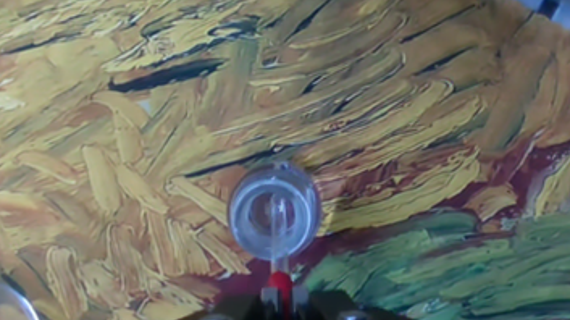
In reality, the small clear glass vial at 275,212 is 0.043 metres wide.
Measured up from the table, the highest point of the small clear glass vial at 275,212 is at 0.062 metres.
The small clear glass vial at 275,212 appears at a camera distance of 0.334 metres.
